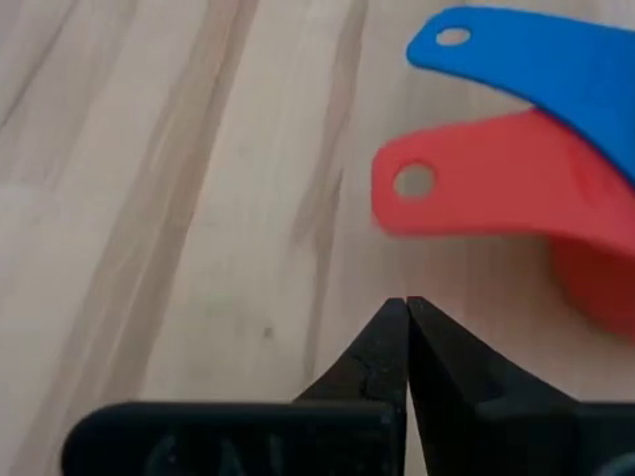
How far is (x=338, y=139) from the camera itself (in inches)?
6.46

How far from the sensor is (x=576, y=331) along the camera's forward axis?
13.3 centimetres

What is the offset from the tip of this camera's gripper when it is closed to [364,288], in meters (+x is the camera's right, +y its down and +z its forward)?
(-0.006, -0.003, 0.032)

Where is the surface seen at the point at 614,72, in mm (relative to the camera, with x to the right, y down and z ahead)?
(76, -42, 102)

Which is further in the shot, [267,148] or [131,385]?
[267,148]

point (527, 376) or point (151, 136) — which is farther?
point (151, 136)

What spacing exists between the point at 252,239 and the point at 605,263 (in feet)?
0.348

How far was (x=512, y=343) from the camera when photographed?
0.433 feet

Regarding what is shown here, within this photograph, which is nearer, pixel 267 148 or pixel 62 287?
pixel 62 287

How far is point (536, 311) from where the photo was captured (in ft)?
0.447

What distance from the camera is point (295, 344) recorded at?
13.3cm

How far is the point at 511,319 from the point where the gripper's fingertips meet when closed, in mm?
51

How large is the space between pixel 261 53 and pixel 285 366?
0.127m

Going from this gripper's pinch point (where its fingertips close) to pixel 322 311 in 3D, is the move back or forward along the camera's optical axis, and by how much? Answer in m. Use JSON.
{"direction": "forward", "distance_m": 0.030}

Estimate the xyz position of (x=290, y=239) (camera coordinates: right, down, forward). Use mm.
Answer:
(-9, 1, 147)

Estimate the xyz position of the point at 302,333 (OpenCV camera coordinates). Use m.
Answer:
(-0.004, 0.030, 0.134)

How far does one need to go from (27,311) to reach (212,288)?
5.4 centimetres

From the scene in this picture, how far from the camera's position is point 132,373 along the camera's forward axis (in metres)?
0.129

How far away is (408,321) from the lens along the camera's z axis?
0.088m

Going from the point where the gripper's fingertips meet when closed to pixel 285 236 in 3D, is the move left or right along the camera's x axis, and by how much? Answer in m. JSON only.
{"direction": "left", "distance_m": 0.032}

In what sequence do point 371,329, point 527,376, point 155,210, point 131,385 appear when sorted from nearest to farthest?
point 527,376 → point 371,329 → point 131,385 → point 155,210

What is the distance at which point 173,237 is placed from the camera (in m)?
0.147

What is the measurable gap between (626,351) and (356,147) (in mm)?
117

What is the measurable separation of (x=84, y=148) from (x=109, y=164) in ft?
0.039

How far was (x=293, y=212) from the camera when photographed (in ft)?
0.496

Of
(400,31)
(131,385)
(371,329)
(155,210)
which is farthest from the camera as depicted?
(400,31)

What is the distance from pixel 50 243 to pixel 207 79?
0.082 m
